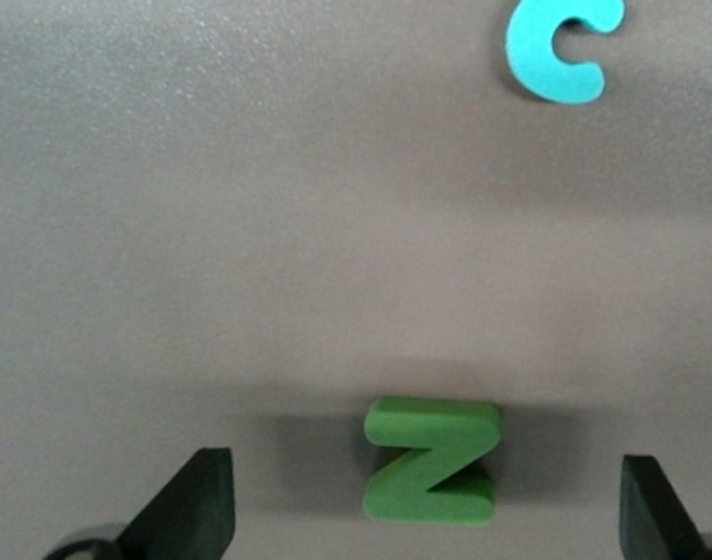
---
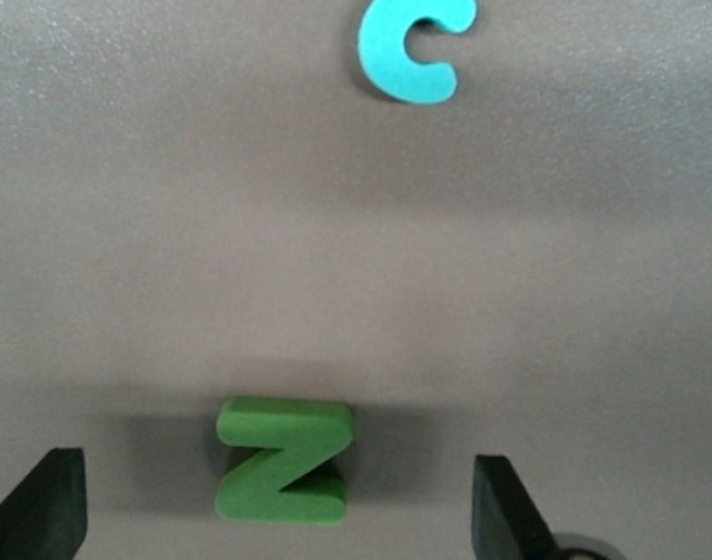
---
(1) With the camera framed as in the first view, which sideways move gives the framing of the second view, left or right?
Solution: Right
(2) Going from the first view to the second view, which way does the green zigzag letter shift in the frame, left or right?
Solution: Left
